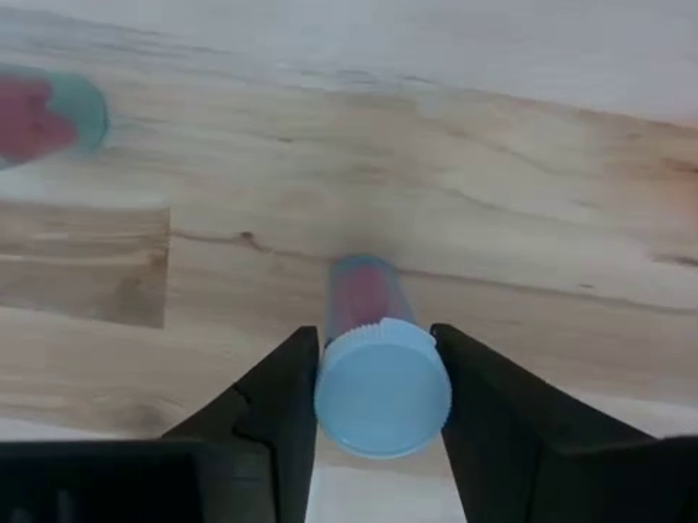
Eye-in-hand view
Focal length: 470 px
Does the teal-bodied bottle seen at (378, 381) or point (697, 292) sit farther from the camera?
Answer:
Point (697, 292)
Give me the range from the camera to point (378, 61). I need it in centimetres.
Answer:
About 12.6 centimetres
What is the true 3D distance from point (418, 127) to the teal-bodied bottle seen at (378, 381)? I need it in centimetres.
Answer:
About 7.5 centimetres
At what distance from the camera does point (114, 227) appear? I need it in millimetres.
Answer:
About 138 millimetres
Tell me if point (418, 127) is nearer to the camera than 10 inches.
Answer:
Yep
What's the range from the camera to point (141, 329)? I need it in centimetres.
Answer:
About 14.8 centimetres
